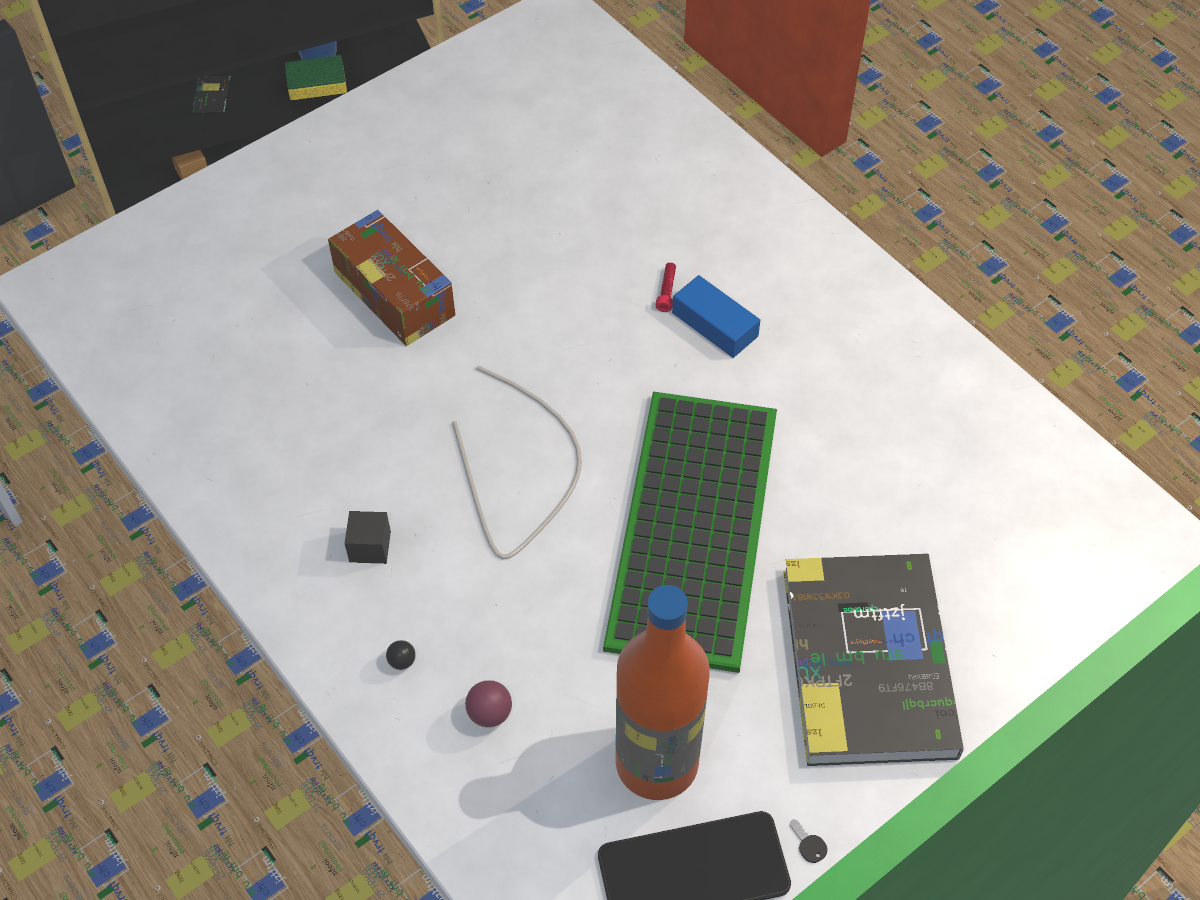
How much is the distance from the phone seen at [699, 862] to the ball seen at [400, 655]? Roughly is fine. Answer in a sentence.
The phone seen at [699, 862] and the ball seen at [400, 655] sit about 1 foot from each other.

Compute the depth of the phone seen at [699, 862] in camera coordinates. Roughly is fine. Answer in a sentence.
The z-distance from the camera to the phone seen at [699, 862] is 5 feet.

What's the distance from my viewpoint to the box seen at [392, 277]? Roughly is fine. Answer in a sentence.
The box seen at [392, 277] lies at roughly 6 feet from the camera.

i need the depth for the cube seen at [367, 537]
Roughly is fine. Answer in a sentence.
The distance from the camera to the cube seen at [367, 537] is 5 feet.

